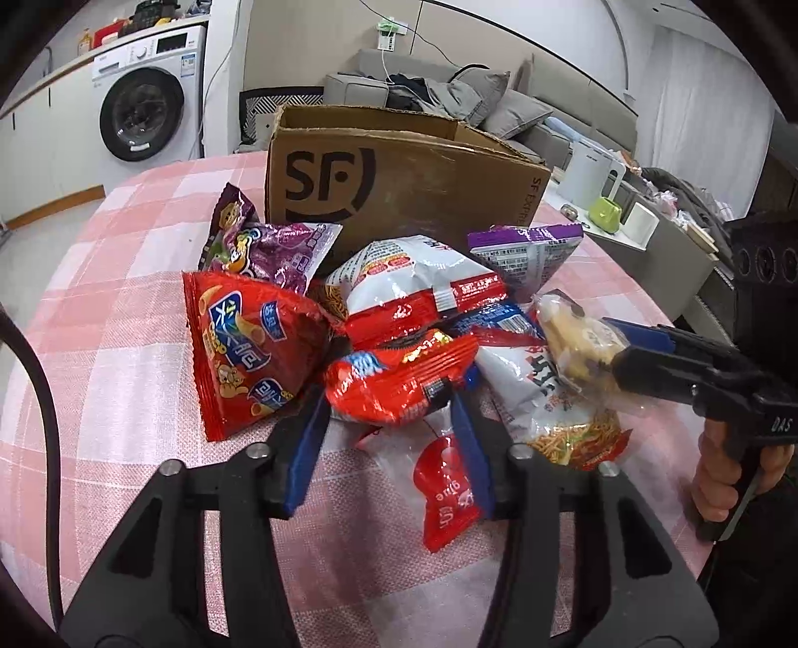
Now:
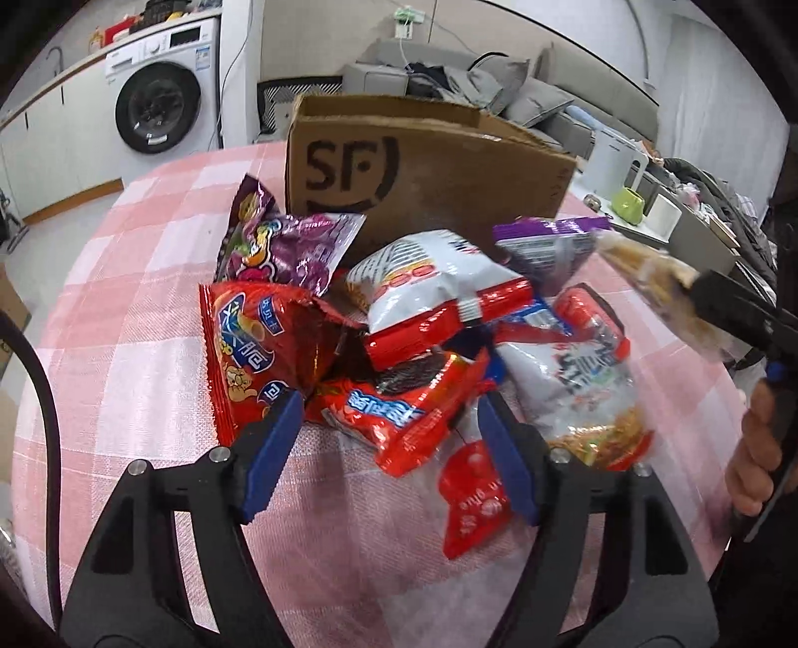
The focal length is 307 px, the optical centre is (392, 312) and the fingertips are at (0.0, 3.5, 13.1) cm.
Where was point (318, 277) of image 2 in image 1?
[295, 285]
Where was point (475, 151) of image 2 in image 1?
[451, 162]
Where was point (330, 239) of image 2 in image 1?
[308, 247]
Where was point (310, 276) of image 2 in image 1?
[288, 284]
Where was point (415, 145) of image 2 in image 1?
[391, 156]
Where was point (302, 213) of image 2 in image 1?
[281, 222]
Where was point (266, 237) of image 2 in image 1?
[246, 244]
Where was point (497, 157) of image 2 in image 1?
[471, 168]
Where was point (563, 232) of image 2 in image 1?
[536, 239]
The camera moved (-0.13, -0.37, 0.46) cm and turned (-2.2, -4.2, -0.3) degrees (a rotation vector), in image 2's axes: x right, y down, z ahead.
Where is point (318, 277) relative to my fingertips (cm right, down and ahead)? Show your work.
Same point in image 1: (295, 285)
Lens distortion: small
Without the rotation = (295, 285) rotated by (2.2, 4.2, 0.3) degrees = (319, 273)
Disparity in y = 273 - 277 = -4 px, too small to triangulate
Depth ~ 18.5 cm
Right of the camera = (x - centre x) * depth / focal length = (318 - 392) * 18.5 / 307 = -4.5 cm
Down from the camera = (y - centre y) * depth / focal length = (277 - 312) * 18.5 / 307 = -2.1 cm
Offset = (right, down, depth) - fingertips = (-4.5, -2.1, 18.5) - (0.0, 3.5, 13.1) = (-4.5, -5.6, 5.4) cm
Between the fingers? no
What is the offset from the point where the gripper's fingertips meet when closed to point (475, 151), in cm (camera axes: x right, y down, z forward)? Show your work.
Same point in image 1: (451, 162)
Lens distortion: too large to triangulate
Depth ~ 20.0 cm
Right of the camera ~ 6.2 cm
Down from the camera ~ -12.0 cm
Offset = (right, down, depth) - fingertips = (6.2, -12.0, 20.0) - (0.0, 3.5, 13.1) = (6.2, -15.5, 6.9) cm
Between the fingers? no
